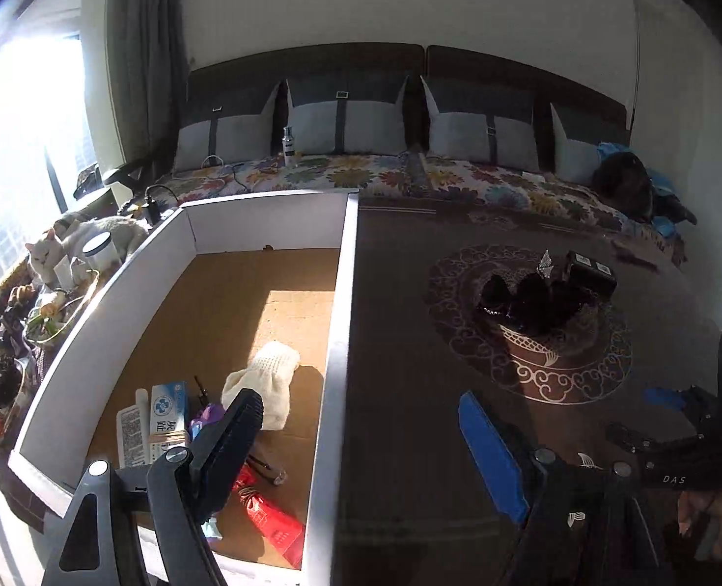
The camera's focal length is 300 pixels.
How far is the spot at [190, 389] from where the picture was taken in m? 0.286 m.
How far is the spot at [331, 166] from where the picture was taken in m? 1.094 m.
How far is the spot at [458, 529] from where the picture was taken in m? 0.181 m.
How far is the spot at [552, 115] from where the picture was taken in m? 1.140 m.
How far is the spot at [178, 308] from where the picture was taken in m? 0.387 m.
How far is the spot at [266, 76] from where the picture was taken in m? 1.205 m.
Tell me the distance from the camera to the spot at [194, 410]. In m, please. 0.265 m.
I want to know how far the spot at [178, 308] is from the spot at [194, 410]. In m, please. 0.184 m.
